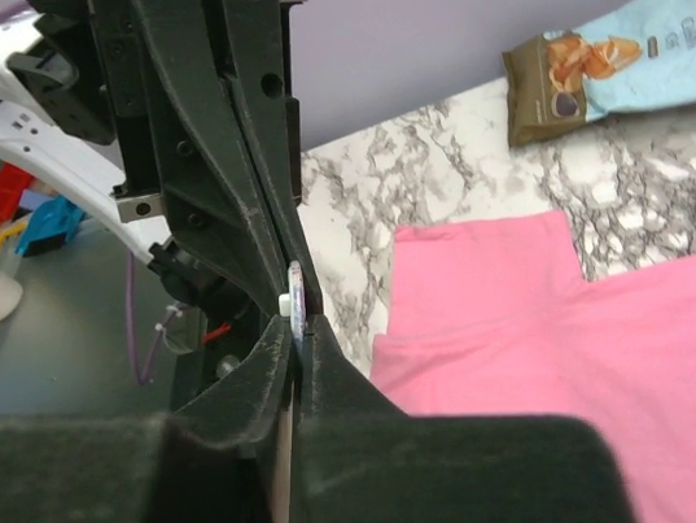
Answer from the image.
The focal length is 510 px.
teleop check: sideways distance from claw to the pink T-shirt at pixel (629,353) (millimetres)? Right: 264 mm
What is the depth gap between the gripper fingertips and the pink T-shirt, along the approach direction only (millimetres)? 129 mm
